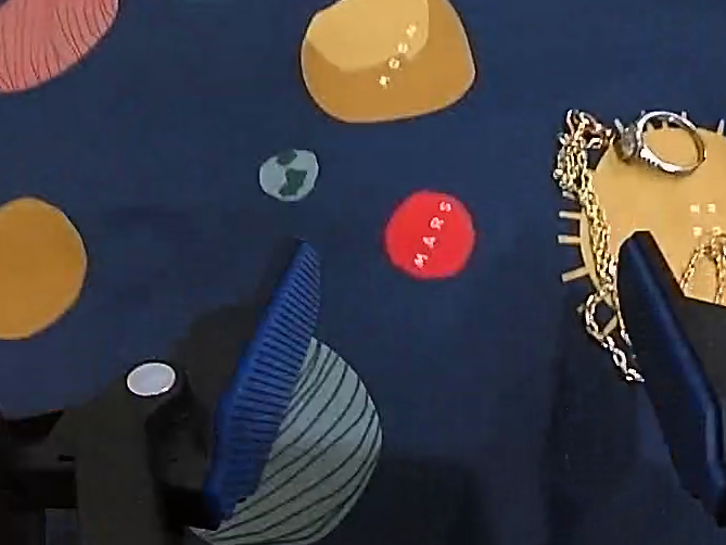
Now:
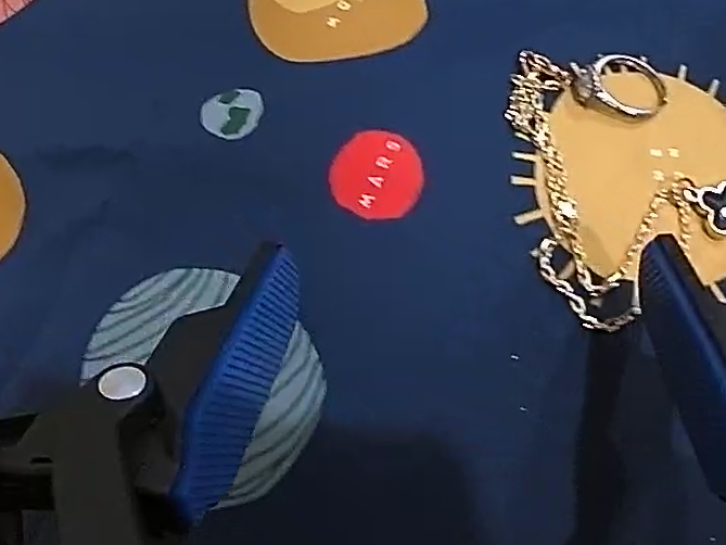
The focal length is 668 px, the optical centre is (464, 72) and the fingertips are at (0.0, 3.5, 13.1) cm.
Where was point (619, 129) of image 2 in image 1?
[660, 186]
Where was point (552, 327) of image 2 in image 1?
[596, 380]
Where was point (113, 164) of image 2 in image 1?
[173, 223]
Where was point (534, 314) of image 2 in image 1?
[579, 368]
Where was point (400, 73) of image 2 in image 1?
[451, 132]
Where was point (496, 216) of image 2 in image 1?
[544, 274]
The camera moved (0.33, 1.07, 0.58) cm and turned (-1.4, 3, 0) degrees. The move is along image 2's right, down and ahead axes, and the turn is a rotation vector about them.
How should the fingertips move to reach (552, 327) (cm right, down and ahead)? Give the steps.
In image 1: (596, 380)
Lens distortion: too large to triangulate
Depth ≈ 12.3 cm
Right of the camera ≈ 1.7 cm
Down from the camera ≈ 5.0 cm
From the fingertips = (right, down, depth) − fingertips = (1.7, 5.0, 12.3) − (0.0, 3.5, 13.1) = (1.7, 1.5, -0.8) cm
Would the fingertips close on that exact spot? maybe
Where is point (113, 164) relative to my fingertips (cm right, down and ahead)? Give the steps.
In image 1: (173, 223)
Lens distortion: too large to triangulate
Depth ≈ 13.1 cm
Right of the camera ≈ -7.7 cm
Down from the camera ≈ 2.0 cm
From the fingertips = (right, down, depth) − fingertips = (-7.7, 2.0, 13.1) − (0.0, 3.5, 13.1) = (-7.7, -1.5, 0.0) cm
Would the fingertips close on that exact spot? no
